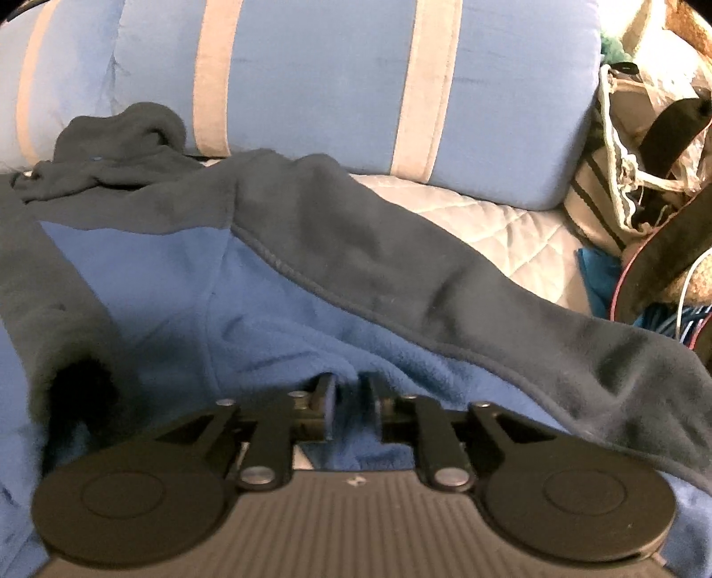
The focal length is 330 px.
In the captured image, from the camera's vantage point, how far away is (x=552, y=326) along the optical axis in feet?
0.592

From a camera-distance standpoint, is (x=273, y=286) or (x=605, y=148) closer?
(x=273, y=286)

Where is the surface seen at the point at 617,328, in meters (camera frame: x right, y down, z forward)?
(0.169, 0.017, 0.164)

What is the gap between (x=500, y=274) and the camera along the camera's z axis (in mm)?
218

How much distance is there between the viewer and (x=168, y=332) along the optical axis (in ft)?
0.579

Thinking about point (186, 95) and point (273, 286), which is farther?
point (186, 95)

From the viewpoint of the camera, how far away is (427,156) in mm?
293

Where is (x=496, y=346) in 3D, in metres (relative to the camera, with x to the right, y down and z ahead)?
(0.074, 0.023, 0.161)

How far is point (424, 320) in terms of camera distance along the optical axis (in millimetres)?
185

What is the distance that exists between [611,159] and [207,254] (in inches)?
14.23

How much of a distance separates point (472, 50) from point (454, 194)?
0.151 m

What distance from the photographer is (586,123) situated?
24.1 centimetres

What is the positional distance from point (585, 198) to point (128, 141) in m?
0.478

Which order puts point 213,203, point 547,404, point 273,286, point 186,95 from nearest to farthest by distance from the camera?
point 547,404
point 273,286
point 213,203
point 186,95

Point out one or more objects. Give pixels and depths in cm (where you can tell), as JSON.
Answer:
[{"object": "bags", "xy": [641, 147]}, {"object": "blue fleece jacket", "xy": [276, 311], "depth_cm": 18.9}]

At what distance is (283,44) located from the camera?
236 millimetres

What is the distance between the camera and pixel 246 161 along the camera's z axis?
0.796ft

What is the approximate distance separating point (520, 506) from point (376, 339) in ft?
0.427
